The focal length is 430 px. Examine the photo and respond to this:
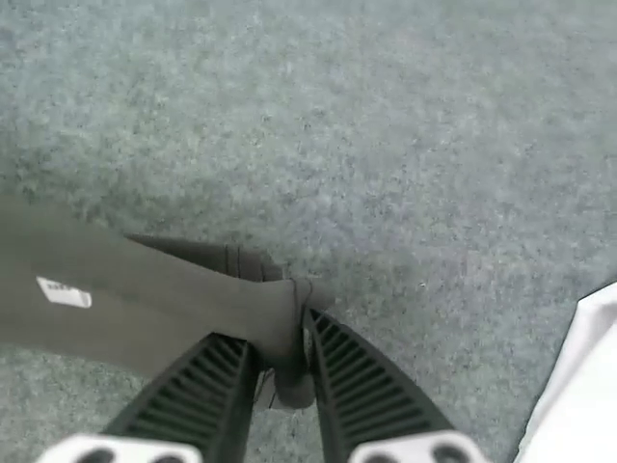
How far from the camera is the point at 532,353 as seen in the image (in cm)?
27.0

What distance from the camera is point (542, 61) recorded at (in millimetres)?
349

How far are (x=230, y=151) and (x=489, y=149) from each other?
0.181 meters

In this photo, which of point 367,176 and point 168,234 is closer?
point 168,234

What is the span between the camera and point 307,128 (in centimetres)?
28.4

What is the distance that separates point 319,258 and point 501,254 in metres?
0.123

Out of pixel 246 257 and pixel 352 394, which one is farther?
pixel 246 257

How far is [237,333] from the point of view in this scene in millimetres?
116

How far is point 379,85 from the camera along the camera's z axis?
30.7 cm

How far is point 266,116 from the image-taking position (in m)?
0.280

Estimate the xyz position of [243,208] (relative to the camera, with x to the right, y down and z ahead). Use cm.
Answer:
(-4.4, -1.4, 25.8)

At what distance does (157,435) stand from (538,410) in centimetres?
24.5

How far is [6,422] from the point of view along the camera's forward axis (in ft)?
0.663

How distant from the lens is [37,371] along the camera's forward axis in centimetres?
21.0

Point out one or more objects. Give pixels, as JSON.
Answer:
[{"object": "olive shirt", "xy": [125, 289]}]

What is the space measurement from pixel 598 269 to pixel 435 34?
20.7cm

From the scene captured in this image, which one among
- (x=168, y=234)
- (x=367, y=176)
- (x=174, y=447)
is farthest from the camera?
(x=367, y=176)

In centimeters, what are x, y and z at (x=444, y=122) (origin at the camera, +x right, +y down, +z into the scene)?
(9.1, -7.8, 31.0)
